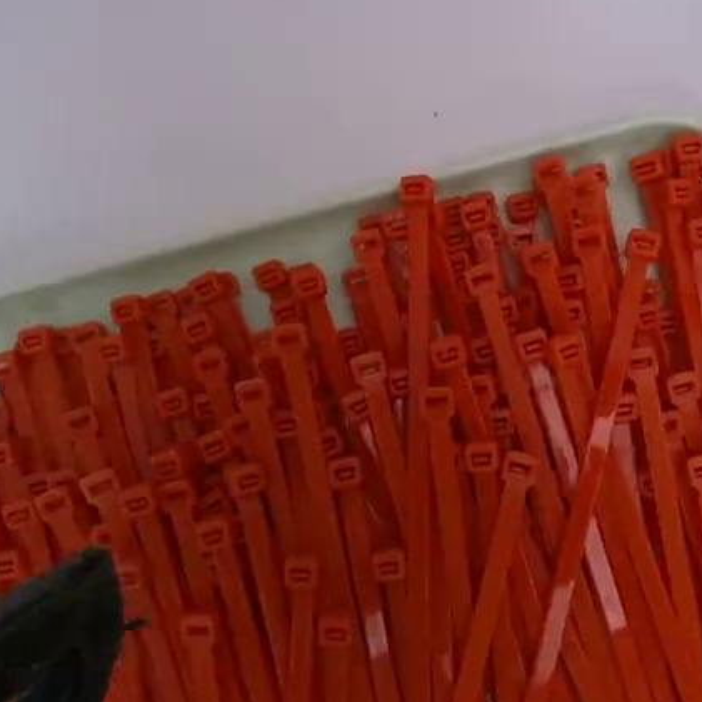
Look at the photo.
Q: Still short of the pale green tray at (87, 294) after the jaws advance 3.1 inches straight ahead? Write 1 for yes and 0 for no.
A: 1
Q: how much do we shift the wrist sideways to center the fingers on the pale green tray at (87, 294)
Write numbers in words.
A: four inches to the left
